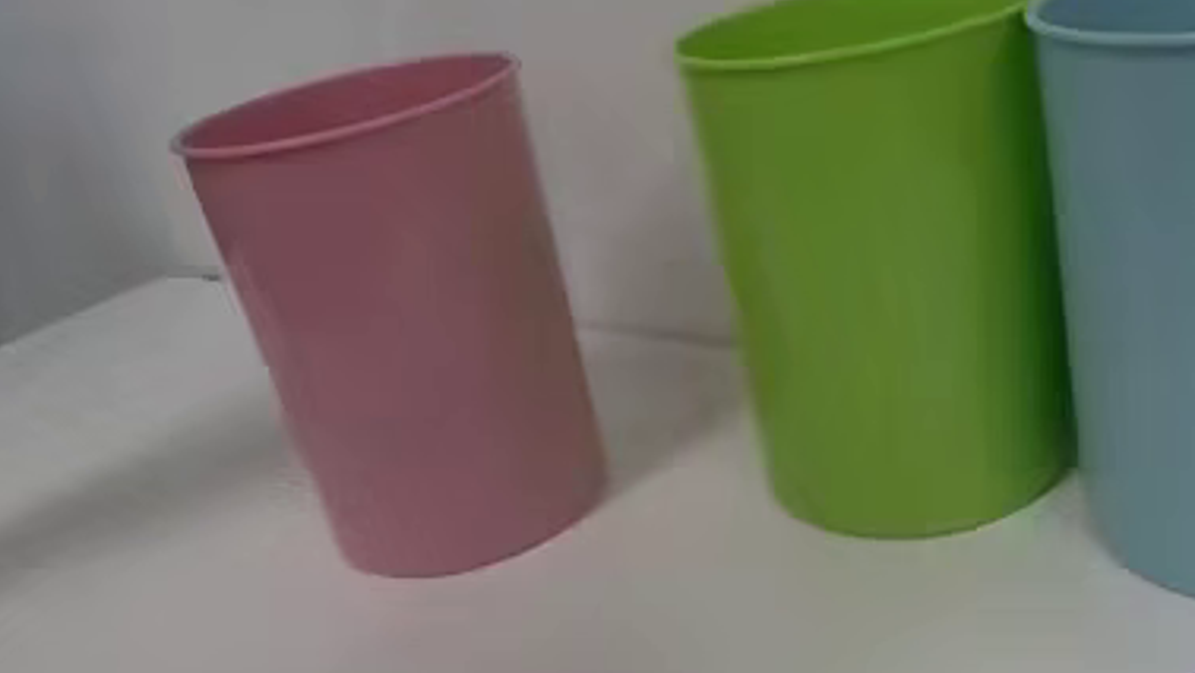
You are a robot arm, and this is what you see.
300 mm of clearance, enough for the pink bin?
yes
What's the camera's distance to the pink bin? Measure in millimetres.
528 mm
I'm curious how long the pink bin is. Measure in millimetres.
261 mm
